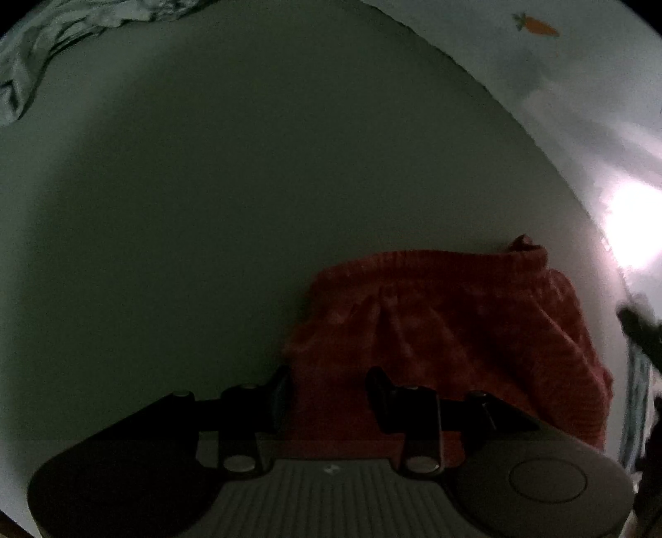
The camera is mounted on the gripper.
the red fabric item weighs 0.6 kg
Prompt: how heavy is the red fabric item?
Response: 0.6 kg

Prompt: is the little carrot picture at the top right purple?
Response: no, it's orange

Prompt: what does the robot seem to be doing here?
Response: probably picking up or folding cloth

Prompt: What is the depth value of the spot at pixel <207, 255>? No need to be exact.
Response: 17 centimeters

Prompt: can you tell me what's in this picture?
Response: a dim wrist-camera view of a dark gripper over a crumpled piece of red fabric on a plain greyish surface, with another bit of fabric at the top left and a shiny pale area with a small carrot picture at the right.

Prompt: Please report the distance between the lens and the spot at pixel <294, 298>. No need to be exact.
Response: 19 centimeters

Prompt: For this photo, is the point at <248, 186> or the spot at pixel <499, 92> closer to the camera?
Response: The point at <248, 186>

